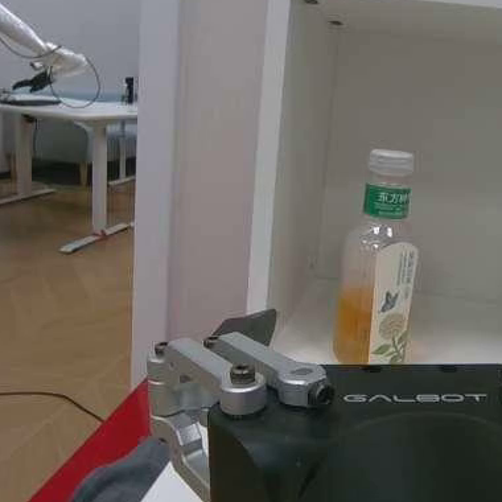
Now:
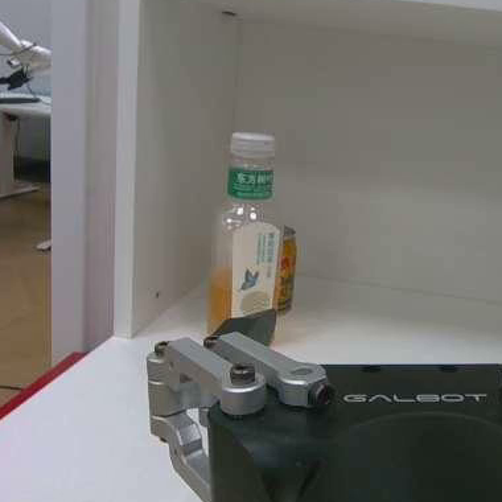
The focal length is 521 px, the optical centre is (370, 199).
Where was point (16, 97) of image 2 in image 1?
[37, 99]
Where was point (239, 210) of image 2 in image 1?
[376, 230]
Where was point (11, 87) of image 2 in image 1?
[33, 89]
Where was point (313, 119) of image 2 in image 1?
[413, 130]
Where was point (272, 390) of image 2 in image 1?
on the gripper
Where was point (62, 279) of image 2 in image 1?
[145, 292]
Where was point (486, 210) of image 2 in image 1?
out of view
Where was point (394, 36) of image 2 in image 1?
[499, 46]
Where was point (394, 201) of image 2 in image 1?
[493, 213]
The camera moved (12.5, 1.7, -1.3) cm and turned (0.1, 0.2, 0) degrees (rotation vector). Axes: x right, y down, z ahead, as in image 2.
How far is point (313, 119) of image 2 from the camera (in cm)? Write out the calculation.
Same point in image 1: (413, 130)
Lens distortion: small
Without the rotation = (413, 130) rotated by (-0.1, -0.2, 0) degrees = (411, 131)
Shift in x = 411 − 313 = 98 px
Pixels from centre = 411 − 370 = 41 px
Depth = (focal length × move right − pixels from centre × move ahead) / shift = (521 × 12.5 − 41 × (-1.3)) / 98 = (6512.5 − (-53.3)) / 98 = 6565.8 / 98 = 67.0 cm
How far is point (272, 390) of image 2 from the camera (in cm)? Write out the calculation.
Same point in image 1: it moves with the camera, so can't triangulate
Depth by eye ≈ 12.9 cm
